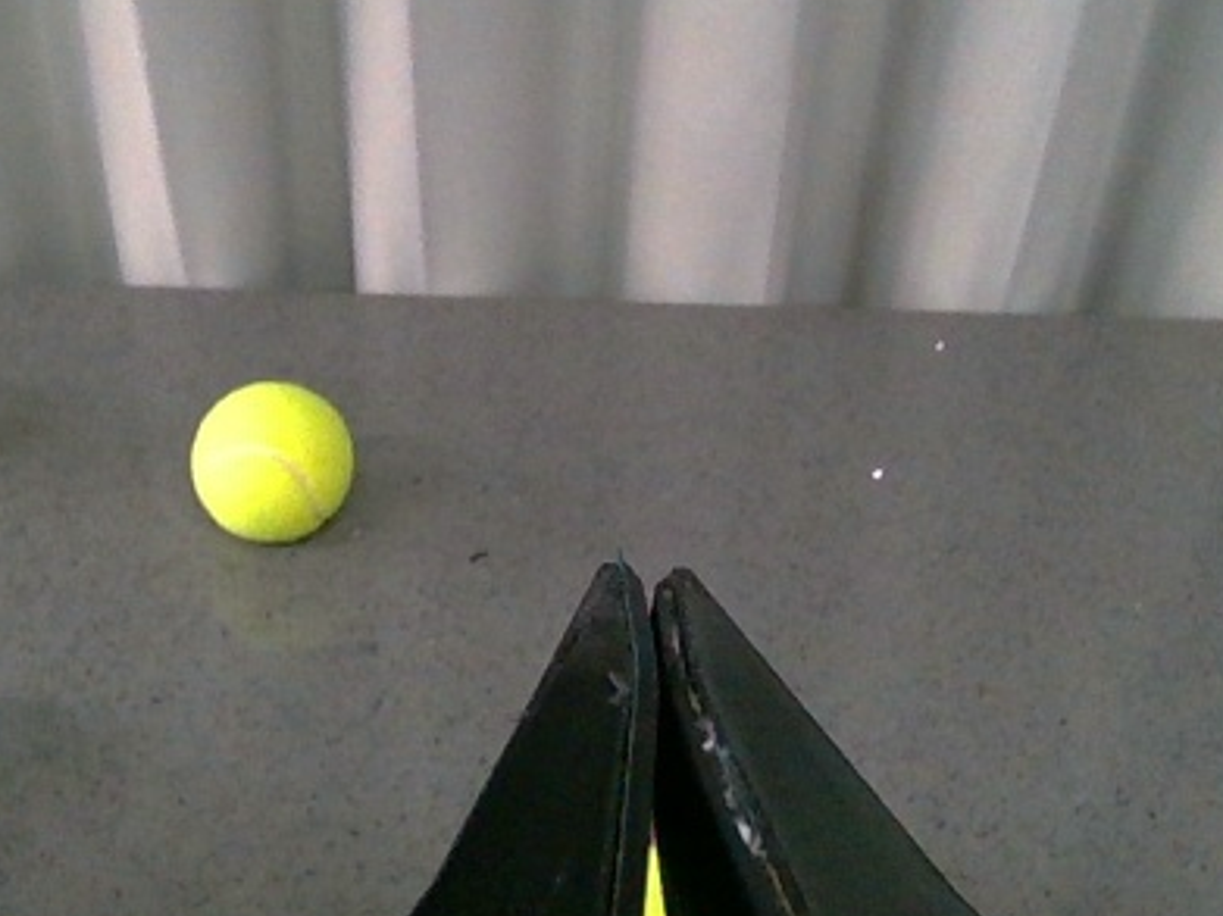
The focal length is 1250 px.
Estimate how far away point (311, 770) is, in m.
0.432
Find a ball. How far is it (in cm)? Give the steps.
Pixel: (270, 454)
Endpoints: (272, 382), (272, 542)
Size in the image = 542 - 382 = 160 px
True size ≈ 6.7 cm
Distance from the camera = focal length × true size / size in the image = 1250 × 6.7 / 160 = 52.3 cm
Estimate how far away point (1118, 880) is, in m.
0.399
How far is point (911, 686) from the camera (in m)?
0.469
